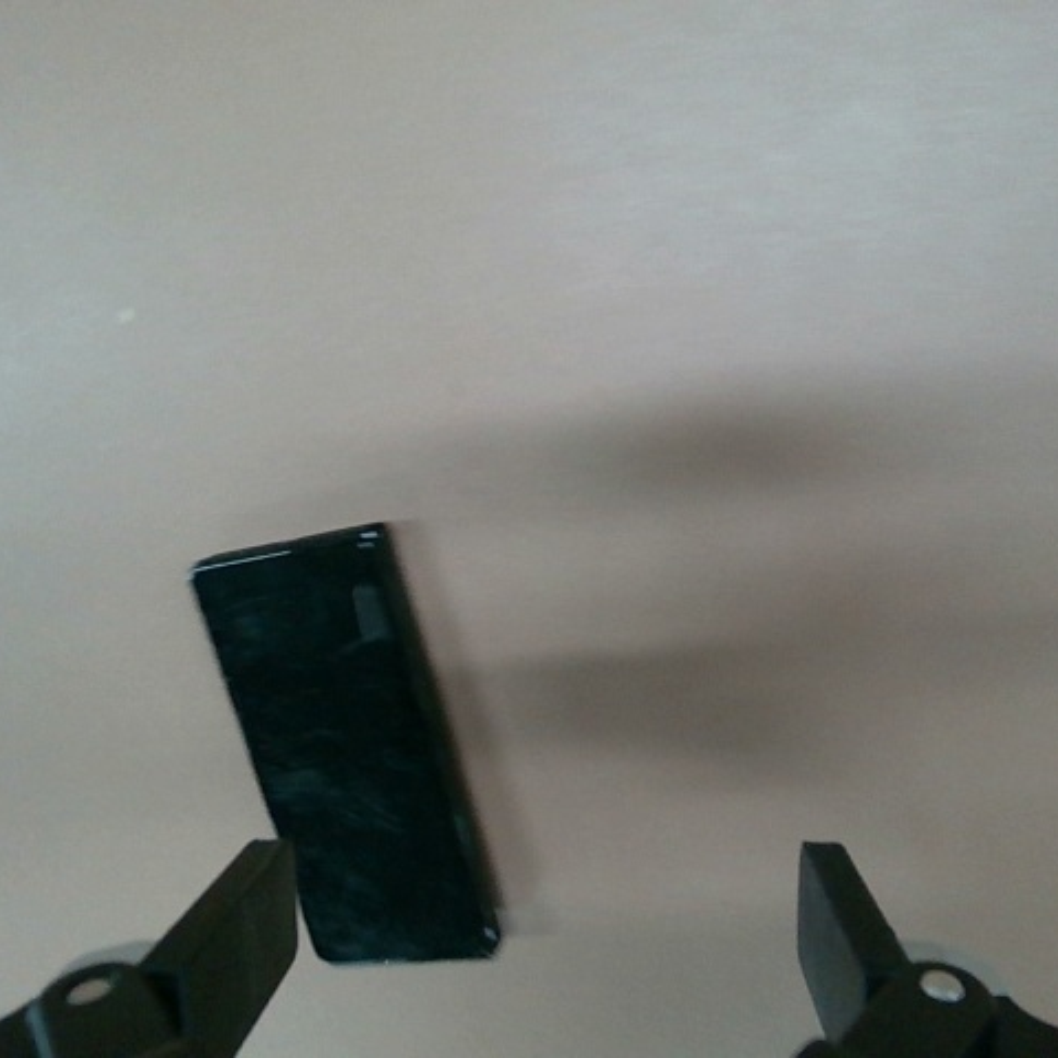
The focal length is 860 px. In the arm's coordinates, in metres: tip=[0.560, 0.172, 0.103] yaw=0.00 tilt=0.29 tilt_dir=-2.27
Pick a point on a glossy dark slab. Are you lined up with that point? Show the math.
Glossy dark slab: at (314, 629)
Where the gripper would land: (634, 632)
Gap right in the image: about -0.103 m
Gap up in the image: about 0.000 m
Image right, in the arm's axes = (cos(yaw), sin(yaw)) = (cos(0.00), sin(0.00)) = (1.000, 0.000)
Image up, in the arm's axes = (-sin(yaw), cos(yaw)) = (0.000, 1.000)
Move = gap right * image right + gap up * image up = -0.103 * (1.000, 0.000) + 0.000 * (0.000, 1.000) = (-0.103, 0.000) m
Target = tip + move = (0.560, 0.172) + (-0.103, 0.000) = (0.457, 0.172) m
Length of the move = sqrt((-0.103)^2 + 0.000^2) = 0.103 m
Lined up (within 0.02 m)? 0.103 >= 0.02, so no
